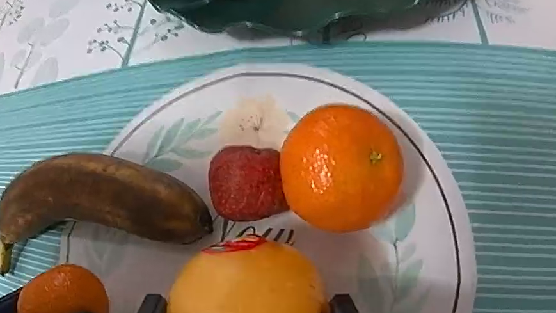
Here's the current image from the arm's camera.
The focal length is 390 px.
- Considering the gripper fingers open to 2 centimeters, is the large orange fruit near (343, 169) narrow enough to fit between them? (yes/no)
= no
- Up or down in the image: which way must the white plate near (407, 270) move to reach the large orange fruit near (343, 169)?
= up
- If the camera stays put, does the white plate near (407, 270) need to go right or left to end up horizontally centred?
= left
